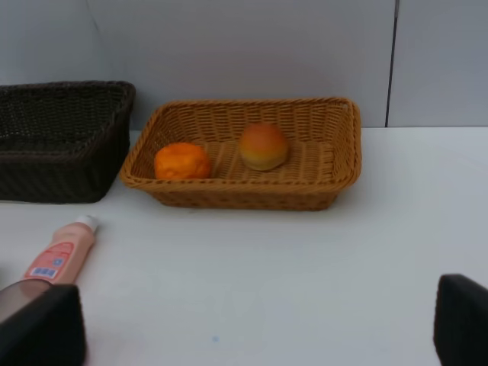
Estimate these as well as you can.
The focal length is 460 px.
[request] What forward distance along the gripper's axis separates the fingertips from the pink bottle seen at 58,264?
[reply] 33.9 centimetres
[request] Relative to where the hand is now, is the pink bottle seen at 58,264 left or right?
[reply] left
